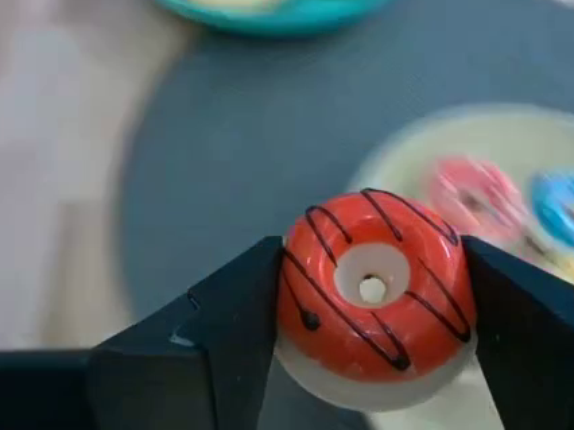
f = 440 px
* **the red donut at (369, 236) physical width:** 4.0 centimeters
* **the pink donut at (474, 194) depth value:** 20.8 centimeters
* **3D dist the red donut at (369, 236) to the pink donut at (474, 194):** 12.5 centimeters
